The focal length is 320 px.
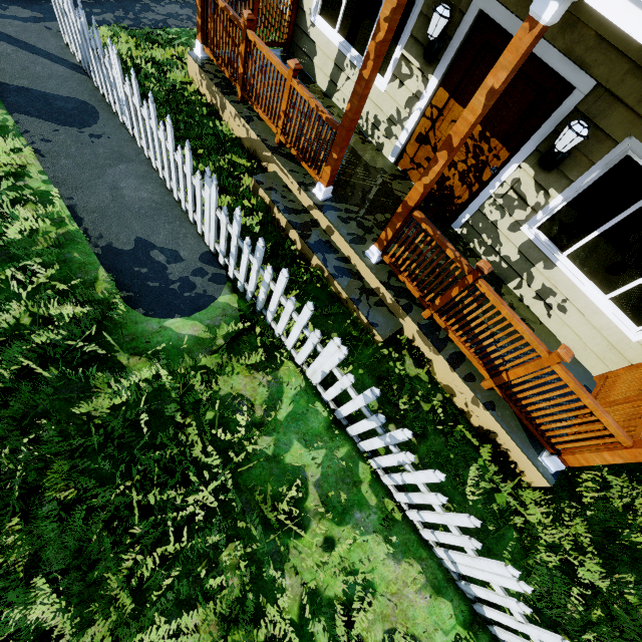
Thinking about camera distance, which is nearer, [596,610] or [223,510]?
[223,510]

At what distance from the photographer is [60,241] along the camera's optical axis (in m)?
3.63

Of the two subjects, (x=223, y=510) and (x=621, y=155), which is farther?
(x=621, y=155)

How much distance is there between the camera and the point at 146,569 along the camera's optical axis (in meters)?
2.74

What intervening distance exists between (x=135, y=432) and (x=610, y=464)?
6050 millimetres

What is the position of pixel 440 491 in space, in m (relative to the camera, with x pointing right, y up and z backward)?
(1.33, -1.89, -3.57)

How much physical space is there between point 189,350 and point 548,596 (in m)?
4.68

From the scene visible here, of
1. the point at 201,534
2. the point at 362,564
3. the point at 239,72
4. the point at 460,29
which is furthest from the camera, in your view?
the point at 239,72

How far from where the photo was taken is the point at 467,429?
4031 millimetres

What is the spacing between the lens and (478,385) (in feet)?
12.8

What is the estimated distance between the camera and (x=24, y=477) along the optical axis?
2.59m

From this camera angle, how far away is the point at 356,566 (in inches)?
121

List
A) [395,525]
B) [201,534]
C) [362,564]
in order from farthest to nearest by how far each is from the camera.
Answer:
[395,525], [362,564], [201,534]

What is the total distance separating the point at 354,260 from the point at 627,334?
11.8 ft

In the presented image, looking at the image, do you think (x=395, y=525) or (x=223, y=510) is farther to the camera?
(x=395, y=525)

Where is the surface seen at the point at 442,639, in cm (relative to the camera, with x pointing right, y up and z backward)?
(113, -296, -298)

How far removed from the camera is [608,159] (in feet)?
11.5

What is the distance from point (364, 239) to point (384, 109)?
245 cm

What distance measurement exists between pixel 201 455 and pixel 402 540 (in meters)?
2.18

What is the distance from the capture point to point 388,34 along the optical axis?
2971mm

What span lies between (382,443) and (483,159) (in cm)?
412

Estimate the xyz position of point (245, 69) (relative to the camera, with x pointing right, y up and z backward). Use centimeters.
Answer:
(-111, 367, -469)

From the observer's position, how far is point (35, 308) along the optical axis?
3.20 meters
